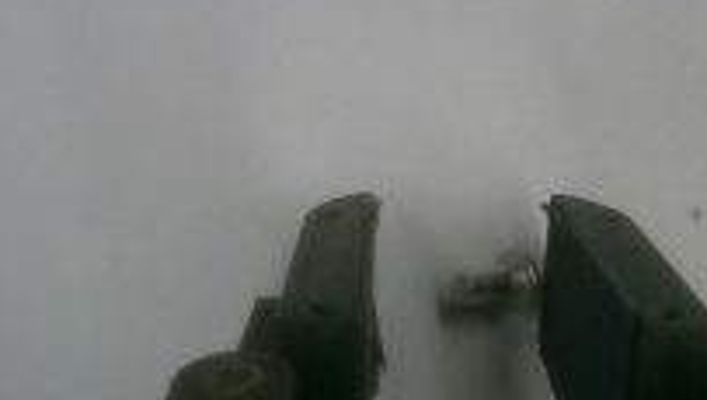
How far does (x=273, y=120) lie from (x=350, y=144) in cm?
1.2

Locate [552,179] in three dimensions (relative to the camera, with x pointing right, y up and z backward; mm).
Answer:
(30, 3, -114)

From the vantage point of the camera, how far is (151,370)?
110 millimetres

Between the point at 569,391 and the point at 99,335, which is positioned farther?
the point at 99,335

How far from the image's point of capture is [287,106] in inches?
4.58

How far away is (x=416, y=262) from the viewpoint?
0.367 ft

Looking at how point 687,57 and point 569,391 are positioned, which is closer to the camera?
point 569,391

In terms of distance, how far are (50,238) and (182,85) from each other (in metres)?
0.03

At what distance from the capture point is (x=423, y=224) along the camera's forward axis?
11.3 centimetres

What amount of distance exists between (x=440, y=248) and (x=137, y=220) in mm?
45

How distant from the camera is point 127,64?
0.12 meters

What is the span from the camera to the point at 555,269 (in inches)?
3.41

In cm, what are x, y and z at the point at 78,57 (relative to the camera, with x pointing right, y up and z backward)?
(-4.2, 2.2, -11.8)

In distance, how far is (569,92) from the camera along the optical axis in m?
0.12

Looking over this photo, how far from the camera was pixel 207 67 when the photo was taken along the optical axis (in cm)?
11.8

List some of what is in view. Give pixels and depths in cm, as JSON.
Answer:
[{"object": "small metal screw", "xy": [478, 293], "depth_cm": 11.1}]

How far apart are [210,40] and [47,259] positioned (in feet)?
0.13
